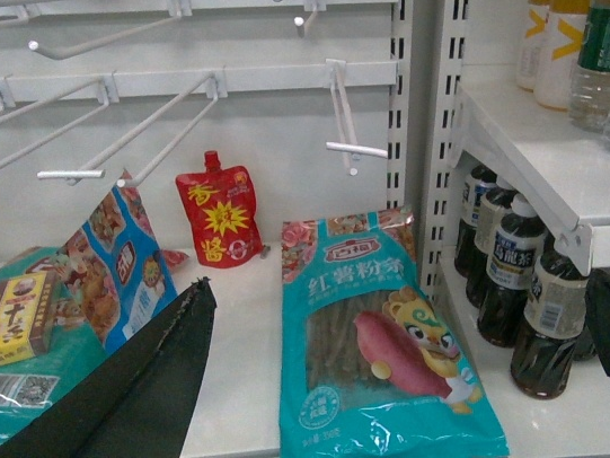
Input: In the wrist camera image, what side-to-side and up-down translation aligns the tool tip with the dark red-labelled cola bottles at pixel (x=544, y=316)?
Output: Right by 18.9 cm; down by 27.3 cm.
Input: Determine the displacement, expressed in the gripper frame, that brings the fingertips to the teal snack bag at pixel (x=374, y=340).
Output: Right by 1.4 cm; down by 29.7 cm; forward by 25.9 cm.
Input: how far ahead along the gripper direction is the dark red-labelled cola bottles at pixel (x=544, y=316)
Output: 26.8 cm.
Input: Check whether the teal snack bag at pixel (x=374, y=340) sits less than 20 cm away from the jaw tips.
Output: No.
